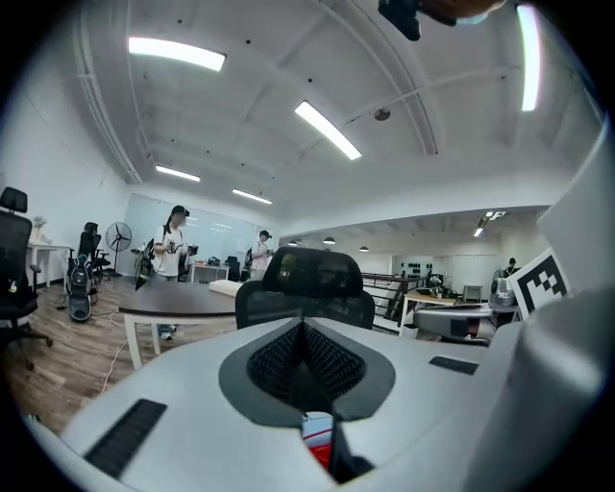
Would you say the spot at pixel (329, 177) is behind the spot at pixel (382, 166), depth-wise, from the camera's view?
A: Yes B: No
Answer: A
What's nearer the camera in this picture, the spot at pixel (255, 137) or the spot at pixel (276, 214)?
A: the spot at pixel (255, 137) B: the spot at pixel (276, 214)
Answer: A
What is the distance between the camera and the spot at pixel (209, 328)?
A: 2.42 meters B: 1.71 meters
Answer: B
distance from camera to the spot at pixel (355, 167)?
A: 3.43 meters B: 1.15 meters C: 2.38 meters D: 1.66 meters
Answer: A
